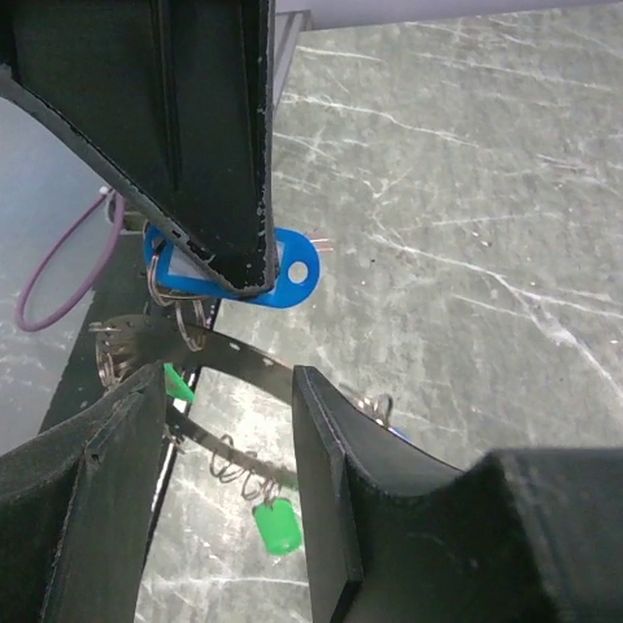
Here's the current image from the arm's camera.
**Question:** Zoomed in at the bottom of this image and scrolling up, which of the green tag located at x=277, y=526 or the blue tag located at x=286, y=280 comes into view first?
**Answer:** The green tag

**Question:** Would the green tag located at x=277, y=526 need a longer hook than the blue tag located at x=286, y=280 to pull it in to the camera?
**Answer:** Yes

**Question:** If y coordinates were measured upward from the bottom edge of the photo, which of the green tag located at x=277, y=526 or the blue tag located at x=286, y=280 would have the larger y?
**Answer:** The blue tag

